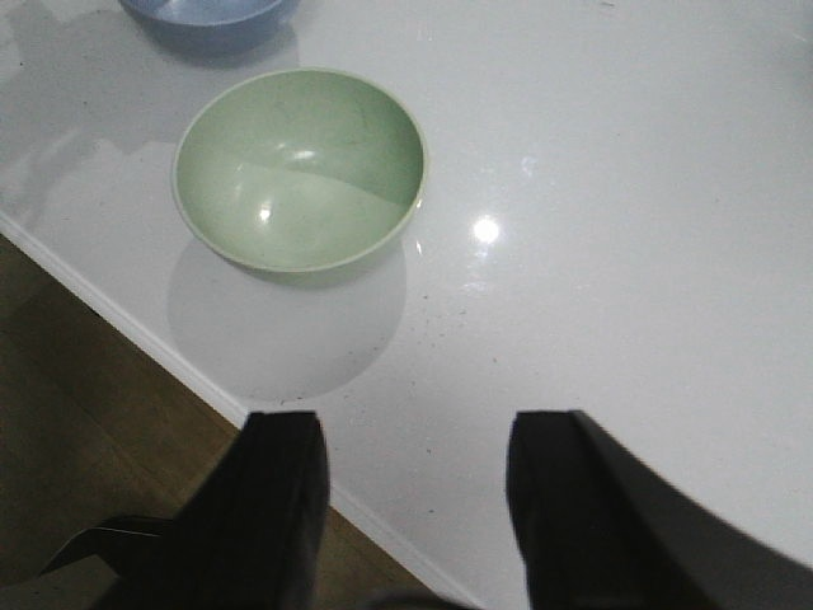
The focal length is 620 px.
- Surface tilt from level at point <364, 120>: 68 deg
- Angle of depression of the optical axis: 64 deg
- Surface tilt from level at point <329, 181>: 17 deg
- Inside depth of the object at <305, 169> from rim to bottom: 52 mm
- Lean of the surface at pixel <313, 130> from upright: 34 deg
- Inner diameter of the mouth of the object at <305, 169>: 122 mm
